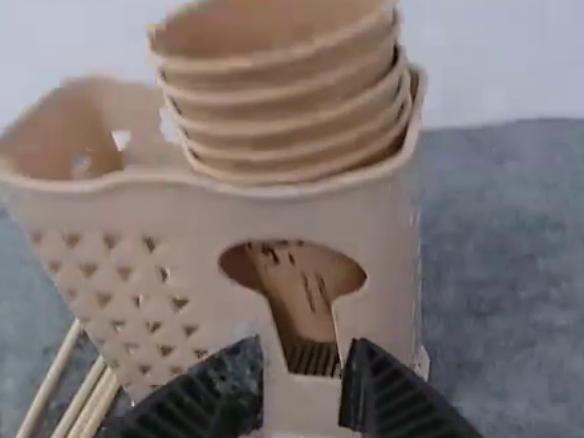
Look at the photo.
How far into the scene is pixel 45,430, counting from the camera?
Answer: 11.8 in.
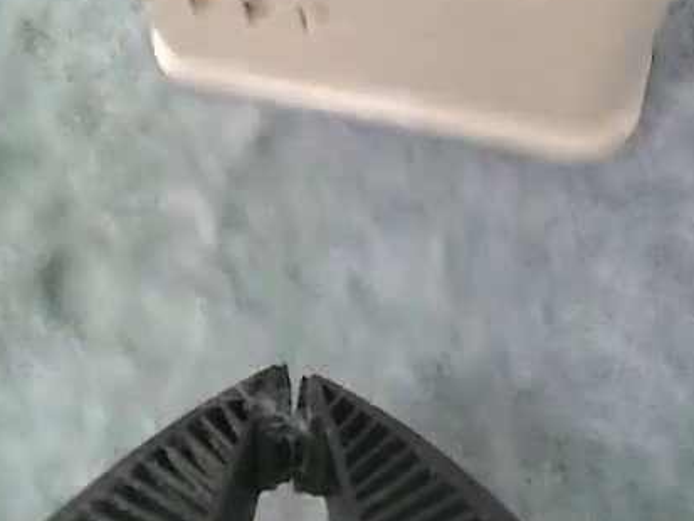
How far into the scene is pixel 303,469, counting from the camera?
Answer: 4.8 in.
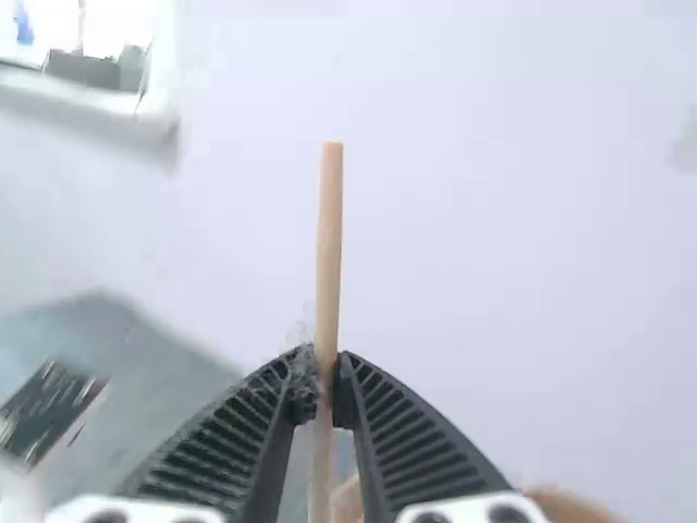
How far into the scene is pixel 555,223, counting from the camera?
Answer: 16.5 in.
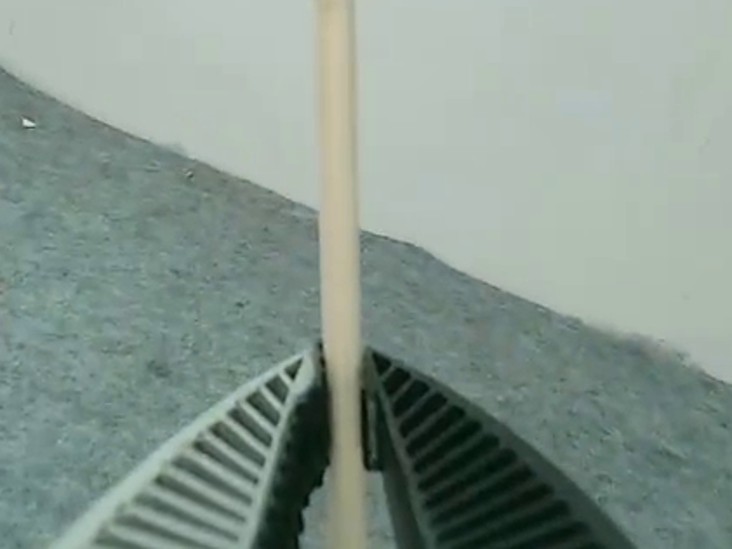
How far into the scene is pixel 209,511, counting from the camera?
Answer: 3.7 in.
